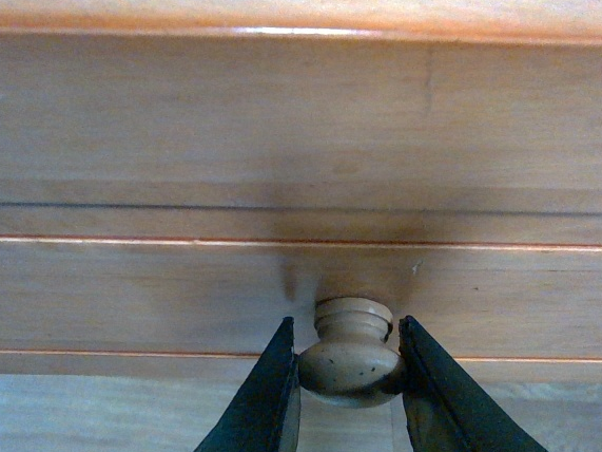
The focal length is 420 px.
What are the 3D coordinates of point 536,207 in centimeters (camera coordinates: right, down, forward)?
(3.6, -0.3, 6.3)

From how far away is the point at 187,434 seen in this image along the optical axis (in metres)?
0.390

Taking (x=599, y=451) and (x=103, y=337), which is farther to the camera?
(x=599, y=451)

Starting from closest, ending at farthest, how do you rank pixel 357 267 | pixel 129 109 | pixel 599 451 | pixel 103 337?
1. pixel 129 109
2. pixel 357 267
3. pixel 103 337
4. pixel 599 451

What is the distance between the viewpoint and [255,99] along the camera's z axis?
0.055 meters

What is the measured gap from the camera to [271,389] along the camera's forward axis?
0.072m

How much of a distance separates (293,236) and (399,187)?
21 millimetres

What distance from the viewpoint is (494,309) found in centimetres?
9.4

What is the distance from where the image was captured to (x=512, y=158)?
0.058 meters

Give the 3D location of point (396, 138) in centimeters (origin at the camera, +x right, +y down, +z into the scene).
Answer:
(1.3, -1.2, 5.8)

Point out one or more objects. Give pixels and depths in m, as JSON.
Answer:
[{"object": "small round knob", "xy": [352, 355], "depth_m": 0.081}]

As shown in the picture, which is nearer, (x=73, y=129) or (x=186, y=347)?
(x=73, y=129)

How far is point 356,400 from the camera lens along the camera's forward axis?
0.277ft

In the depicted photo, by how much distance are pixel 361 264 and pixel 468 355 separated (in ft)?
0.207

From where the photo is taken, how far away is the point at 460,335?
10.8 centimetres

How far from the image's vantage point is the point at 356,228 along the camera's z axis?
0.071m

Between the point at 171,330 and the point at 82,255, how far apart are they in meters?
0.039
